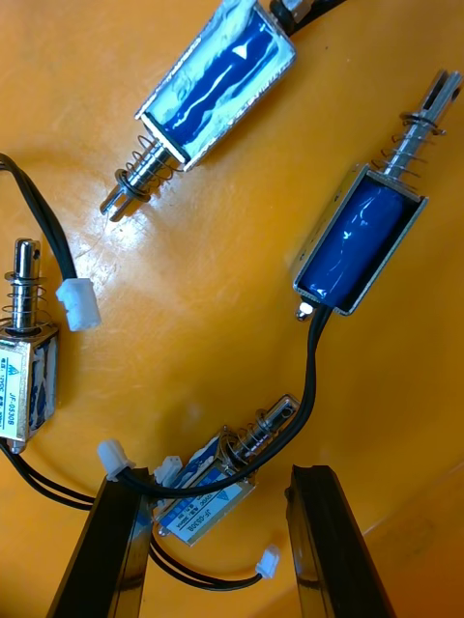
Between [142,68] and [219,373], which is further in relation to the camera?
[219,373]

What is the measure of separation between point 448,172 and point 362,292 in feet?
0.109

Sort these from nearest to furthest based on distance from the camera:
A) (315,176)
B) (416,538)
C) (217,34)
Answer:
(217,34) → (315,176) → (416,538)

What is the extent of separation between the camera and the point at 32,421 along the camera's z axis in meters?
0.102

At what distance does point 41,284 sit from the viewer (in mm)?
103

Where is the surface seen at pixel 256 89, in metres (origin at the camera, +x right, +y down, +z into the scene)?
(0.006, -0.040, 0.071)

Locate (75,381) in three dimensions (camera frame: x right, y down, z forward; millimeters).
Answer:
(-44, 24, 112)

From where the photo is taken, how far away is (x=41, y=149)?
0.305 feet

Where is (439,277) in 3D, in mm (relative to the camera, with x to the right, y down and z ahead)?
(53, -5, 92)

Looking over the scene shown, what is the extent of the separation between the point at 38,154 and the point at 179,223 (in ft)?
0.127

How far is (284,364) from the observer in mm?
104

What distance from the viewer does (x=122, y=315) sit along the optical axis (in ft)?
0.342

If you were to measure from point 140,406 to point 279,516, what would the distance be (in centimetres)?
5.7

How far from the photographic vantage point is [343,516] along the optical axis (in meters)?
0.079

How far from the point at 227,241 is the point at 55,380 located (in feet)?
0.213

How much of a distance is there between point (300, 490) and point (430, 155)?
0.266 feet

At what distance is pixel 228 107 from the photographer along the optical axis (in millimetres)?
73

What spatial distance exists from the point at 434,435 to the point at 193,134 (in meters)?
0.100

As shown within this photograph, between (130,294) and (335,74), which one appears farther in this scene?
(130,294)

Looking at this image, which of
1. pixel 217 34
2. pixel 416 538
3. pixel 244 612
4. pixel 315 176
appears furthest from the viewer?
pixel 244 612

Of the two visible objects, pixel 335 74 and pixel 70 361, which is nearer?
pixel 335 74

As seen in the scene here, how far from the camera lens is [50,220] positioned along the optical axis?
7.4 cm

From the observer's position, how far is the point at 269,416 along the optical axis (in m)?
0.105
